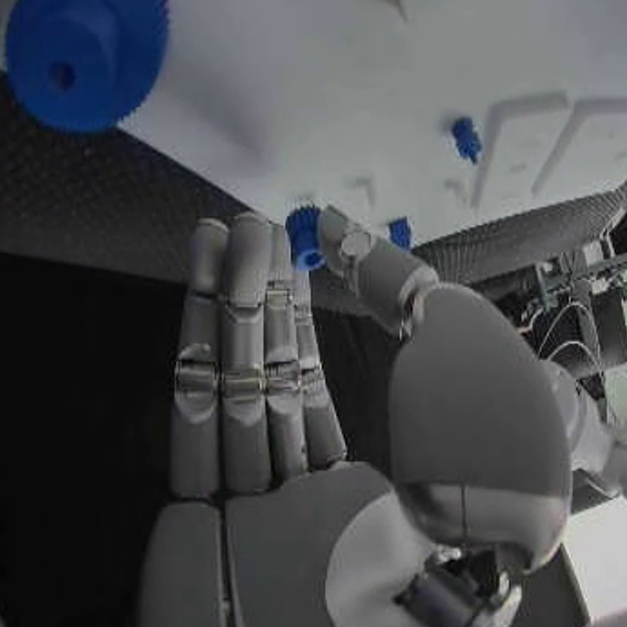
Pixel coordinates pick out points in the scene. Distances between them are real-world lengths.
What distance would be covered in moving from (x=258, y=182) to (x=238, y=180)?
1.2 centimetres

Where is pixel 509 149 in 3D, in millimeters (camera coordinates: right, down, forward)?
(127, -91, 116)

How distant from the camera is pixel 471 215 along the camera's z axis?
0.21 m

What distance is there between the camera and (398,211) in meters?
0.20

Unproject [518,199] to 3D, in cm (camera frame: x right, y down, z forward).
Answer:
(20.0, -9.6, 18.0)

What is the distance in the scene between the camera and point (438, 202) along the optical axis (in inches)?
7.50

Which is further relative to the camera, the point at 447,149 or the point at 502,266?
the point at 502,266

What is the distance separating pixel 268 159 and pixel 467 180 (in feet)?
0.49

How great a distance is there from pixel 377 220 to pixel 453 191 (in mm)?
71

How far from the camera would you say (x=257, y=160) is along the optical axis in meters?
0.13

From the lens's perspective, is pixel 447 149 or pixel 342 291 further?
pixel 342 291

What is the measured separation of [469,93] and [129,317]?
0.32 metres

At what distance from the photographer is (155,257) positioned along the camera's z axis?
7.75 inches

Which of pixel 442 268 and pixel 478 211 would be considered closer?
pixel 478 211

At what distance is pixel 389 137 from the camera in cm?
12.2

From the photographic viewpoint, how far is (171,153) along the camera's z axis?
0.11 meters

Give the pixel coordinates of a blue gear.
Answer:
(88, 29)

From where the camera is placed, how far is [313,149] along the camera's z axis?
12.7 cm
